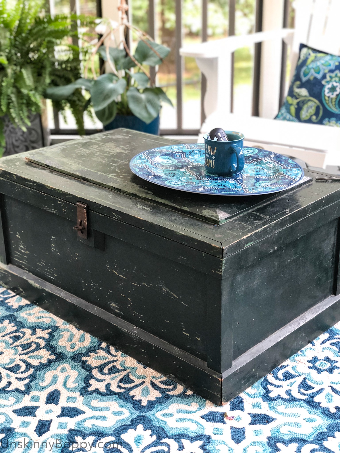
- Please tell me the depth of the blue flower pot as seen from the camera.
- About 9.9 feet
- In three-dimensional space, how far apart are the blue flower pot at (134,124) and pixel (228,183)?
- About 4.6 feet
- Report the depth value at the rusty latch hardware at (81,220).
- About 5.8 feet
- How far does the camera sit from the teal ceramic mug?
- About 5.6 feet
- I'd like the distance from the camera to the blue decorative plate.
- About 5.6 feet
- Is pixel (228,183) set back farther from the camera than pixel (17,107)?
- No
- Can you measure the teal ceramic mug at (225,154) to the rusty latch hardware at (81,220)?
- About 1.2 feet
- How much farther from the viewer is pixel (18,207) than pixel (259,345)?
- About 0.9 feet
